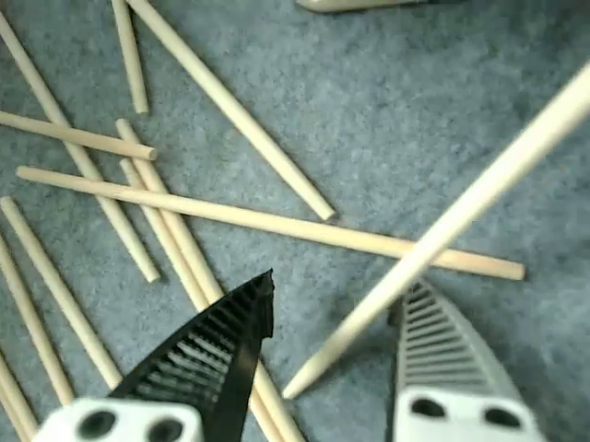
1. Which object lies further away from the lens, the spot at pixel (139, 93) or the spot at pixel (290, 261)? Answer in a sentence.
That would be the spot at pixel (139, 93).
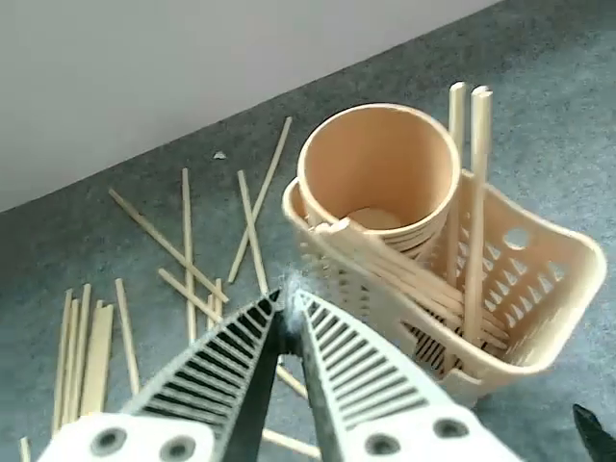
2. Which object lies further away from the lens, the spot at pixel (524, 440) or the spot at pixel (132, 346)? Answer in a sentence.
That would be the spot at pixel (132, 346).
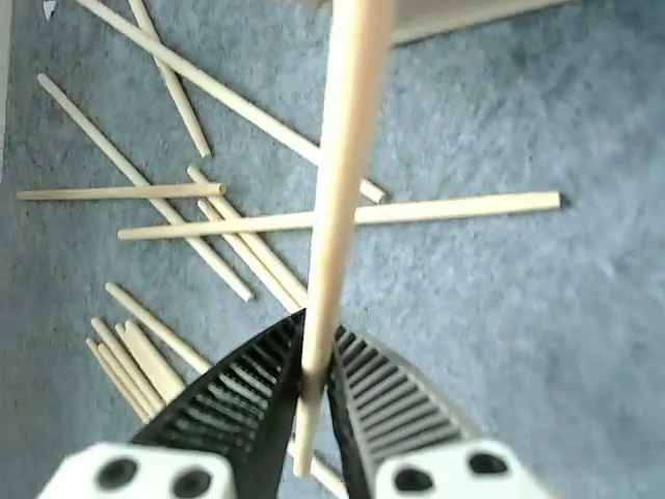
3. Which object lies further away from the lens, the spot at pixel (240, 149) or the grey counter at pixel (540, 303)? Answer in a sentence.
That would be the spot at pixel (240, 149).
